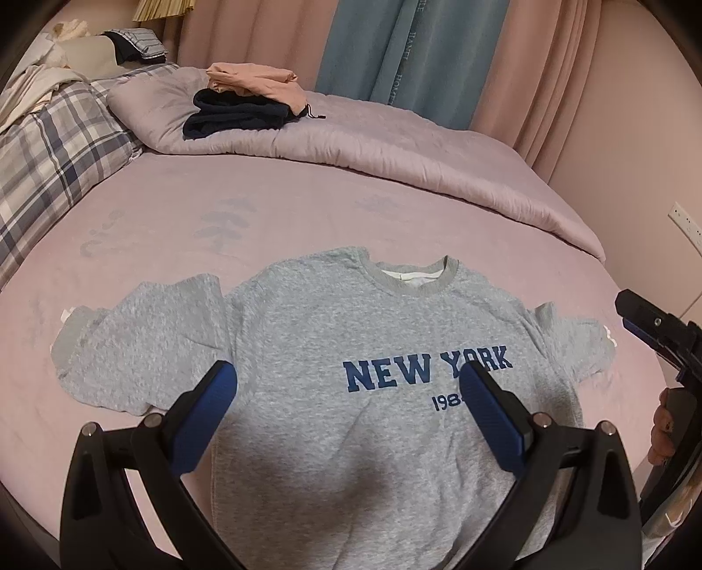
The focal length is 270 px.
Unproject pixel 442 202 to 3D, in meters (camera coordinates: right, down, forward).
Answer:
(0.207, -0.192, 0.567)

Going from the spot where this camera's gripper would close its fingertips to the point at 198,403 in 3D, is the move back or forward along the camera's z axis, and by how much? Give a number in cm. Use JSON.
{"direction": "back", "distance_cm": 5.6}

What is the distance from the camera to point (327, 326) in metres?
0.272

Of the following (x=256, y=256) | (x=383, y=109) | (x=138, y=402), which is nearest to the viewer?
(x=138, y=402)

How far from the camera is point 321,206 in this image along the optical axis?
43.9cm

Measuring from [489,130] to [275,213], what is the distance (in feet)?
4.232

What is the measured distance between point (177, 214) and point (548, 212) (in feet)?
2.926

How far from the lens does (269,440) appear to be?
0.580 feet

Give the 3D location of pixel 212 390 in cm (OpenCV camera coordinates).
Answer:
(-5.1, 3.8, 8.5)

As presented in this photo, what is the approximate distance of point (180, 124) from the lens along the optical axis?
48.1 centimetres

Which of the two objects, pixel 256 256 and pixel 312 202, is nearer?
pixel 256 256

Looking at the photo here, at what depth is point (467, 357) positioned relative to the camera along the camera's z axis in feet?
0.912

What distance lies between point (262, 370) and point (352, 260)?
0.174 meters

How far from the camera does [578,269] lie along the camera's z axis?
0.554 metres

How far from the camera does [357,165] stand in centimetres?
55.8

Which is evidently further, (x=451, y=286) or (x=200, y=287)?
(x=451, y=286)

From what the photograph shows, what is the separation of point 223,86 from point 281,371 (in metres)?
0.606

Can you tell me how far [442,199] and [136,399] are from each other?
0.647 metres

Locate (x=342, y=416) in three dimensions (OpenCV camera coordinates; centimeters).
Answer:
(-0.8, 10.8, 20.7)

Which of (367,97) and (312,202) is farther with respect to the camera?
(367,97)

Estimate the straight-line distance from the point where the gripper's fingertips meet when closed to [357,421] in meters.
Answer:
0.109

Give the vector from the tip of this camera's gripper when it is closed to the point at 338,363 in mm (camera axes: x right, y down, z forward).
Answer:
(-11, 37, 114)

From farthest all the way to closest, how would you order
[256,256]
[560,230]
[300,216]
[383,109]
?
[383,109] → [560,230] → [300,216] → [256,256]

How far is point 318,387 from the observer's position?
8.74 inches

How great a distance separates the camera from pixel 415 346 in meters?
0.275

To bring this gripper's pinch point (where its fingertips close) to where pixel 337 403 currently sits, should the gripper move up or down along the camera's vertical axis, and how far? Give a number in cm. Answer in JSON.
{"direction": "down", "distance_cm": 6.4}

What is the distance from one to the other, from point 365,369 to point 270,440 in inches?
4.34
